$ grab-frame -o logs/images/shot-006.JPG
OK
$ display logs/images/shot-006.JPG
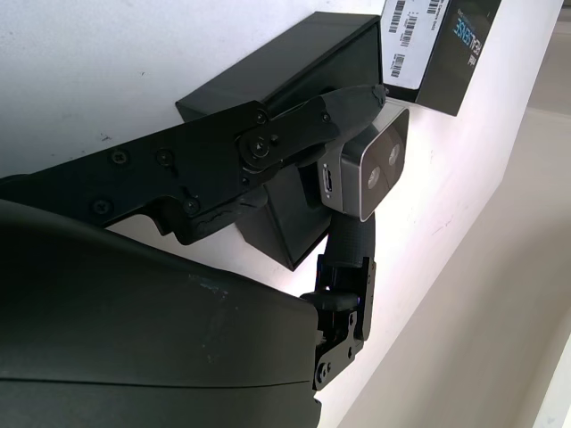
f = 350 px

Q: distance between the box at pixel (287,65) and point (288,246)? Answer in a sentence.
The real-world distance between the box at pixel (287,65) and point (288,246) is approximately 8.4 centimeters.
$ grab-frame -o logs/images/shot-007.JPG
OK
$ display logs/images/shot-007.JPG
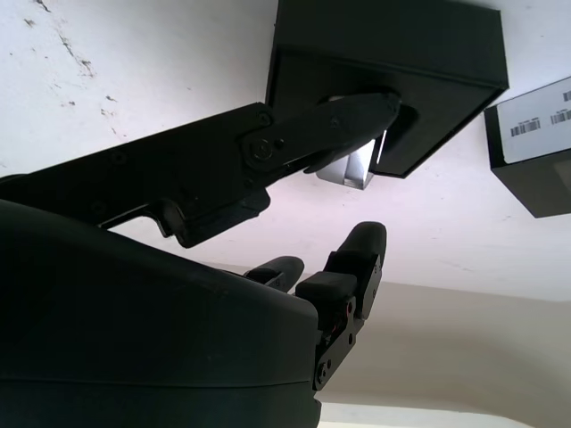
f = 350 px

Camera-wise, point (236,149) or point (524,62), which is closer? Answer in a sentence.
Of point (236,149) and point (524,62), the lower depth value goes to point (236,149).
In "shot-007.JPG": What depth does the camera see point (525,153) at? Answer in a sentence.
Looking through the camera, point (525,153) is about 20.0 centimeters away.
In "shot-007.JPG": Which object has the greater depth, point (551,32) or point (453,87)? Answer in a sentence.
Depth comparison of point (551,32) and point (453,87): the farther is point (551,32).
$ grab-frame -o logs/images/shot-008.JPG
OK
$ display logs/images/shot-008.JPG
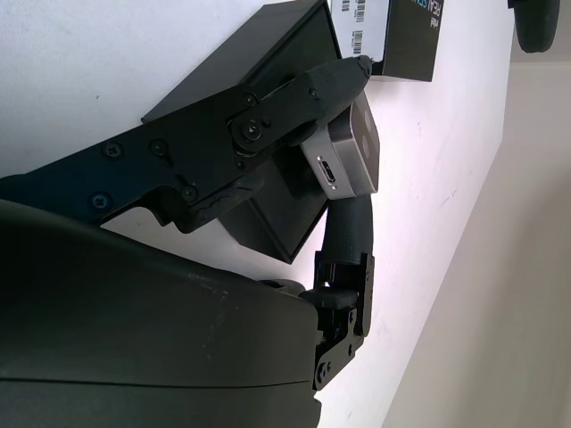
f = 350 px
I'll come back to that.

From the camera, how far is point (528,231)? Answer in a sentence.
Point (528,231) lies at roughly 99.3 centimeters from the camera.
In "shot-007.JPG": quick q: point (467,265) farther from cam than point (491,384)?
no
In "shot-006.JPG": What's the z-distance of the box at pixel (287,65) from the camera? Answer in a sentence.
The camera's distance to the box at pixel (287,65) comes out to 15.0 centimeters.
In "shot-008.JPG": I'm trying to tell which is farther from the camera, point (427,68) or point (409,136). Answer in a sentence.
As for point (427,68) and point (409,136), the farther away is point (409,136).
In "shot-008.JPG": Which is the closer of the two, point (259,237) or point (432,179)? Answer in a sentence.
In the comparison between point (259,237) and point (432,179), the closer to the camera is point (259,237).
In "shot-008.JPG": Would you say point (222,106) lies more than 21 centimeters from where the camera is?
no
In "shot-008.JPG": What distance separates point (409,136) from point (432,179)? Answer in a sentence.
A straight line from point (409,136) to point (432,179) would be 14.2 centimeters long.
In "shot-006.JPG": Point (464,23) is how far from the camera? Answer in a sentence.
The range from the camera to point (464,23) is 24.8 centimeters.
